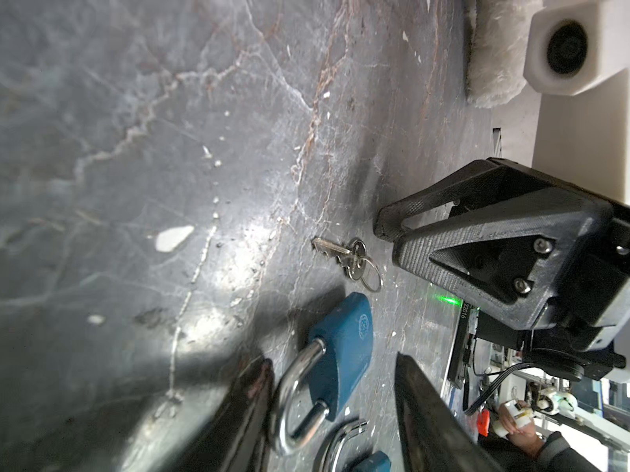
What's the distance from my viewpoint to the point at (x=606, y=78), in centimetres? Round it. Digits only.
9
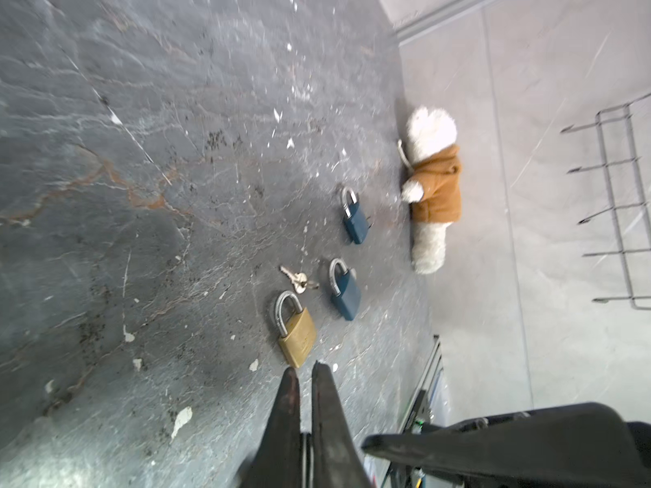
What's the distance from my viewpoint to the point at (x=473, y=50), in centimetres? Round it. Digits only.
63
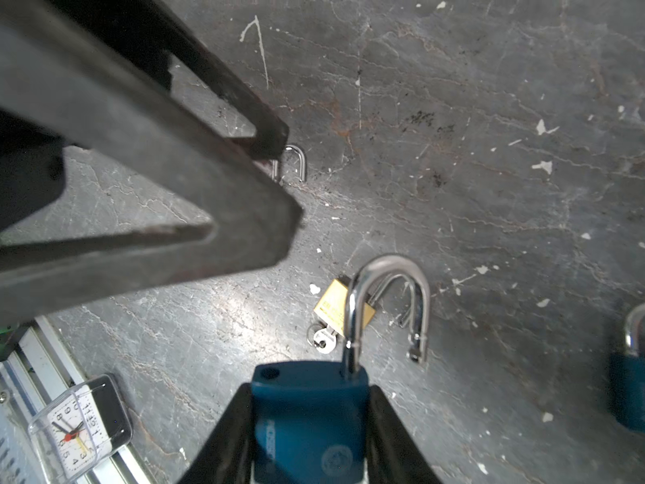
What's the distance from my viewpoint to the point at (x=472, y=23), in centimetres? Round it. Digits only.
20
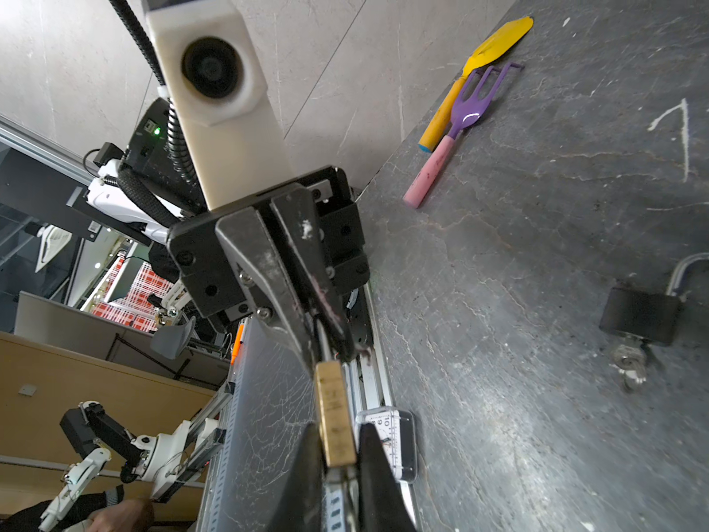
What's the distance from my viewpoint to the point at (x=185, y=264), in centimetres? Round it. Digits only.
14
